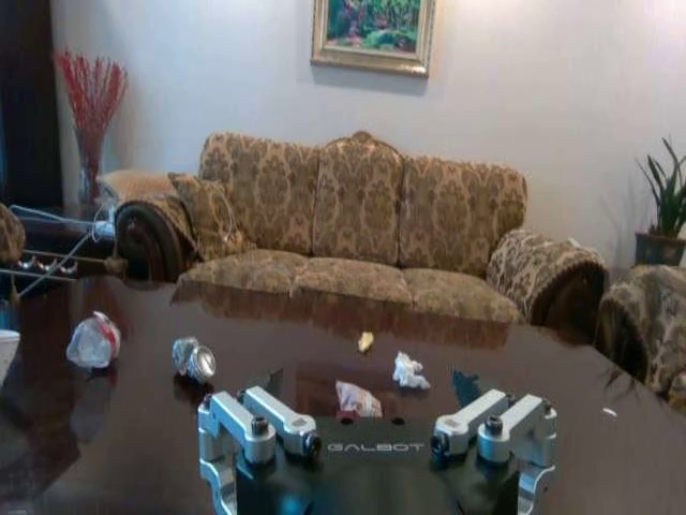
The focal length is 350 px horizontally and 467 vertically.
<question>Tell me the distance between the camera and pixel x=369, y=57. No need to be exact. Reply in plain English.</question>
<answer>Seen from the camera, pixel x=369, y=57 lies at a depth of 2.3 meters.</answer>
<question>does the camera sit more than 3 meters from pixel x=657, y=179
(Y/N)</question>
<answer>N.</answer>
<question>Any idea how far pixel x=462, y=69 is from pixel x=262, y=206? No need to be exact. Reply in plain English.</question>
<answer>Going straight from pixel x=462, y=69 to pixel x=262, y=206 covers 1.5 meters.</answer>
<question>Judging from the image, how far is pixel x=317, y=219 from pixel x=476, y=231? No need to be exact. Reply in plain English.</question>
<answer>The distance from pixel x=317, y=219 to pixel x=476, y=231 is 0.9 meters.</answer>
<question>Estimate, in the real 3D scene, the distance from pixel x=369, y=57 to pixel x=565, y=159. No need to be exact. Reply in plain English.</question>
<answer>The estimated distance from pixel x=565, y=159 to pixel x=369, y=57 is 1.4 meters.</answer>
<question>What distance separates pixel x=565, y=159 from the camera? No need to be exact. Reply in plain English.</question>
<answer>From the lens, pixel x=565, y=159 is about 2.3 meters away.</answer>
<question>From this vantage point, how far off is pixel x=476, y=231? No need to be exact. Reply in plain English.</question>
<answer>The camera depth at pixel x=476, y=231 is 2.0 meters.</answer>
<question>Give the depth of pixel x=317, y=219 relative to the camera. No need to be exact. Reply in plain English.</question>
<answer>From the look of it, pixel x=317, y=219 is 2.1 meters from the camera.</answer>
